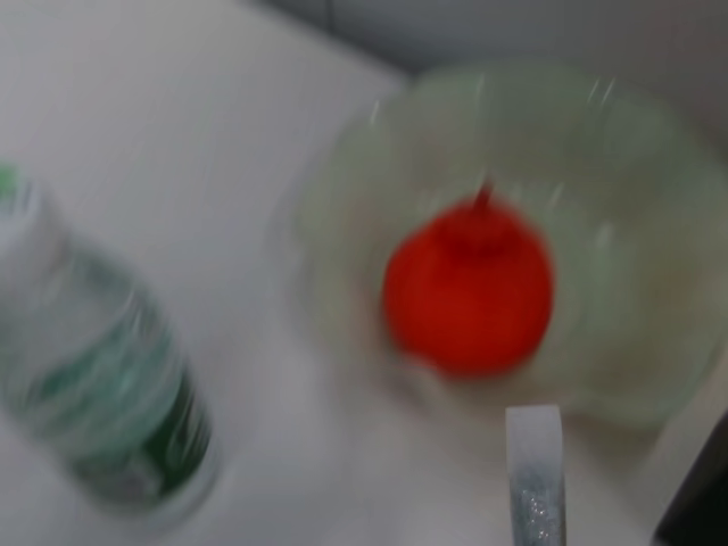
**Question:** What distance is point [8, 199] from the camera at? Reply in plain English.
**Answer:** Approximately 18.4 centimetres.

**Question:** Let me know the depth of the plate @ [637, 171]. Reply in plain English.
**Answer:** Roughly 37.4 centimetres from the viewpoint.

**Question:** Tell me the distance from the viewpoint to point [143, 465]. Reply in plain English.
**Answer:** Close to 26.0 centimetres.

**Question:** Find the distance between point [206, 22] and the camera. Reply in plain English.
**Answer:** Depth: 51.5 centimetres.

**Question:** Distance of point [8, 199] relative to the plate @ [637, 171]? Reply in plain English.
**Answer:** About 30.7 centimetres apart.

**Question:** Need depth of point [263, 98] from the camera. Reply in plain English.
**Answer:** That's 46.9 centimetres.

